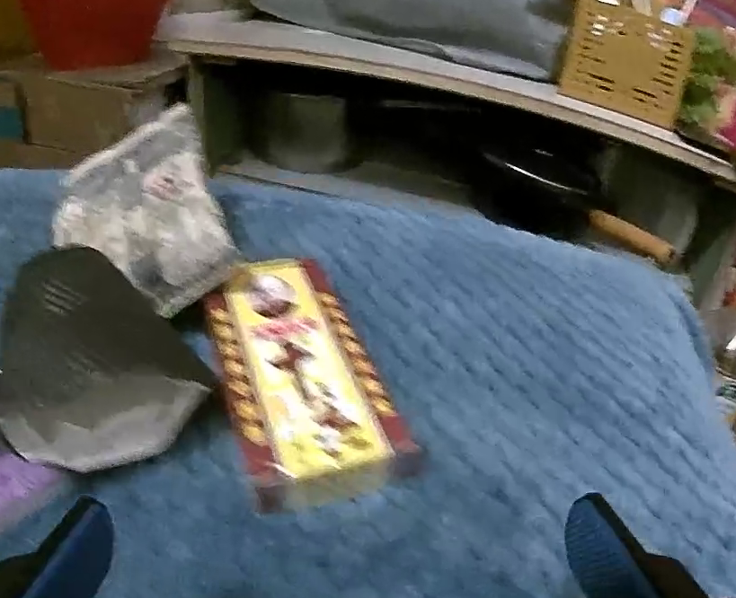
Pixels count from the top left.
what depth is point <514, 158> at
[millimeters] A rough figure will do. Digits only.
682
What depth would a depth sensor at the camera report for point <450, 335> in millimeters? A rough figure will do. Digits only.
264
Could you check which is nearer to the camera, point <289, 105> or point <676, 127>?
point <676, 127>
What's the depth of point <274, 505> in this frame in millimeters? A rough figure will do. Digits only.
178
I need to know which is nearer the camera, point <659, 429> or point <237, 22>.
point <659, 429>
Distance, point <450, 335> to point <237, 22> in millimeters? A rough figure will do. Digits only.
775
